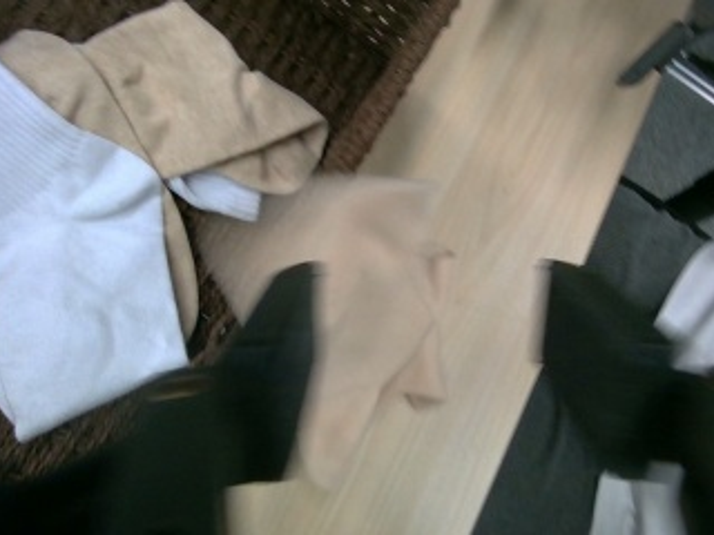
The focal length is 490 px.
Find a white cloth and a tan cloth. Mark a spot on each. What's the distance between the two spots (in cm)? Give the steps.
White cloth: at (47, 195), depth: about 22.6 cm
Tan cloth: at (155, 85), depth: about 24.4 cm
Offset across the image: about 7.2 cm
Depth offset = 24.4 - 22.6 = 1.8 cm
Straight-line distance = sqrt(offset across the image^2 + depth offset^2) = sqrt(7.2^2 + 1.8^2) = 7.4 cm
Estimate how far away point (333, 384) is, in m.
0.273
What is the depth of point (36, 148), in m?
0.219
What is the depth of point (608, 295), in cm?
8.1
